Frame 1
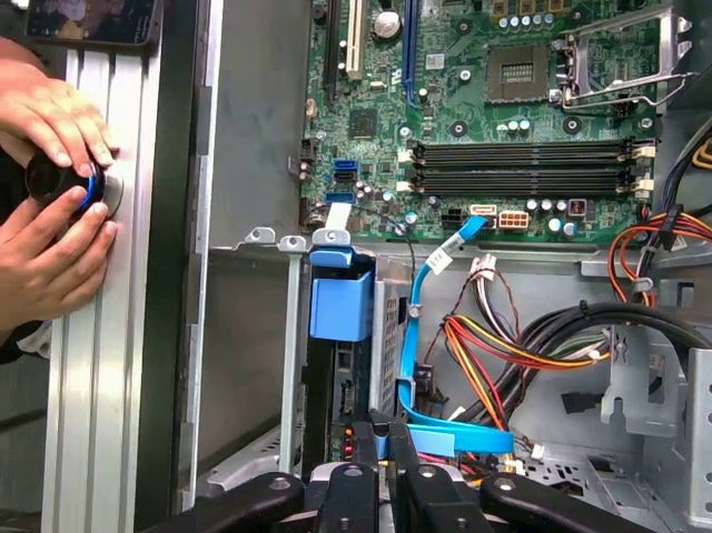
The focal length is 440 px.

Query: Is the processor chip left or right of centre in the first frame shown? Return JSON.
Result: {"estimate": "right"}
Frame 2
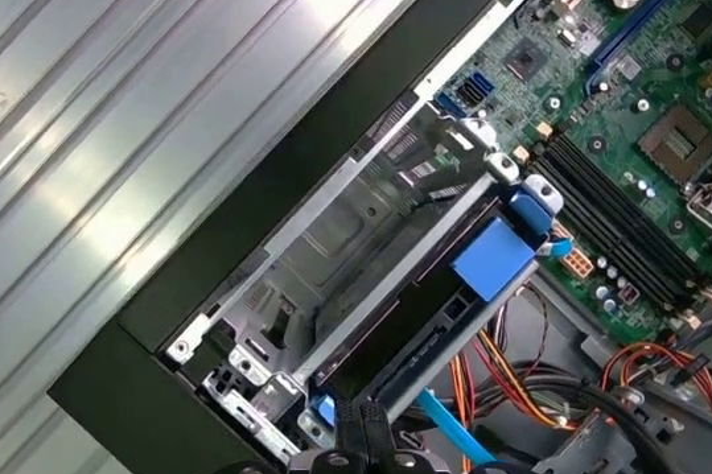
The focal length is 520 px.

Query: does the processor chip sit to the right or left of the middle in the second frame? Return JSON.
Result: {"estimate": "right"}
